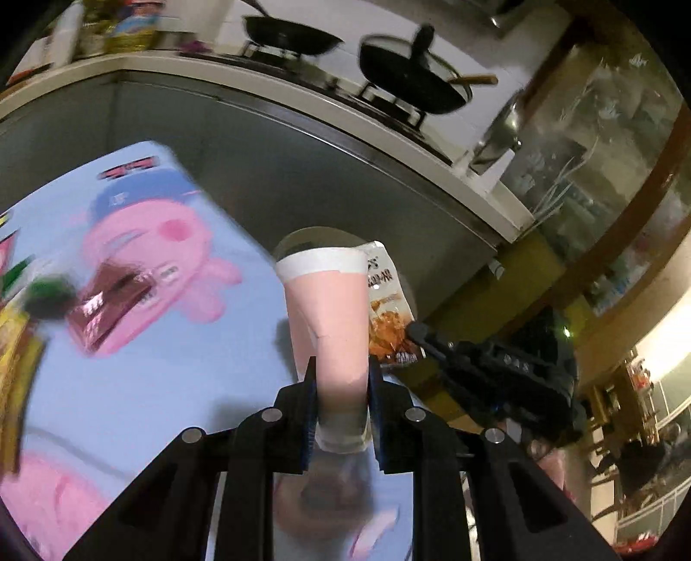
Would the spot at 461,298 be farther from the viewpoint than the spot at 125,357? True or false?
true

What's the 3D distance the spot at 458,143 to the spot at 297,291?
approximately 96.8 cm

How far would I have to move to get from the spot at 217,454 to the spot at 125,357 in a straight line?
approximately 14.2 cm

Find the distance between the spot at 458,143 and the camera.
approximately 77.3 cm

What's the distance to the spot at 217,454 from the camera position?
approximately 6.0 cm

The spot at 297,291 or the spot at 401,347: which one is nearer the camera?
the spot at 297,291

